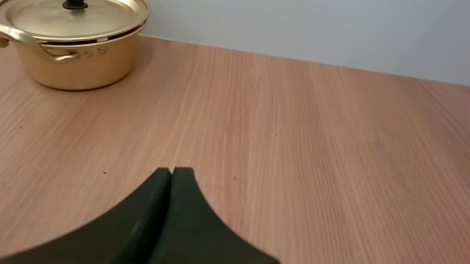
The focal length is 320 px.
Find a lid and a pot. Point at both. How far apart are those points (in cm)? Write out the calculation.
Lid: pixel (66, 13), depth ≈ 34.7 cm
Pot: pixel (72, 30), depth ≈ 31.8 cm
Difference in the image plane ≈ 3.1 cm
Depth difference = 34.7 - 31.8 = 2.9 cm
Straight-line distance = sqrt(difference in the image plane^2 + depth difference^2) = sqrt(3.1^2 + 2.9^2) = 4.2 cm
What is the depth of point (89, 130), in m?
0.31
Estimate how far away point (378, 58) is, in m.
0.47
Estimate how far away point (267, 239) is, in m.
0.24
